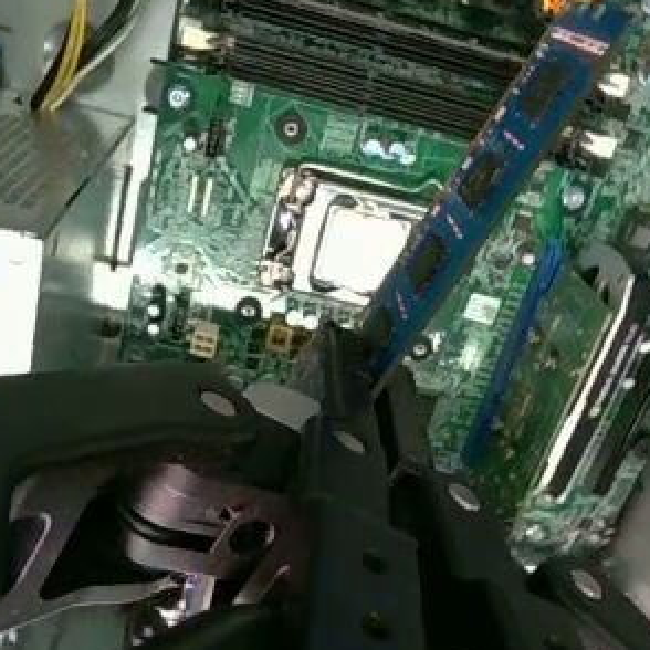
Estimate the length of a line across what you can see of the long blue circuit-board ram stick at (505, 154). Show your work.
True size: about 6.8 cm
Endpoints: (373, 351), (607, 4)
Size in pixels = sqrt((607 - 373)^2 + (351 - 4)^2) = 419 px
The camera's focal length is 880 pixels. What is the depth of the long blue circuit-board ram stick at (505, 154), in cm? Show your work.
Distance from the camera = focal length * true size / size in pixels = 880 * 6.8 / 419 = 14.3 cm
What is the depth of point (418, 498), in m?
0.13
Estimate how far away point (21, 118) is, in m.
0.30
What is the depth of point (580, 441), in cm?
31.8
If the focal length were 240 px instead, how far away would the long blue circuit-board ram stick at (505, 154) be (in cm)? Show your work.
Distance from the camera = focal length * true size / size in pixels = 240 * 6.8 / 419 = 3.9 cm
